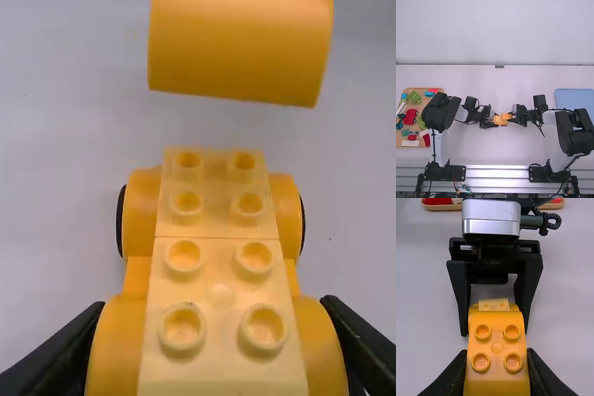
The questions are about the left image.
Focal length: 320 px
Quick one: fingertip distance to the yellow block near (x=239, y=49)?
7.2 centimeters.

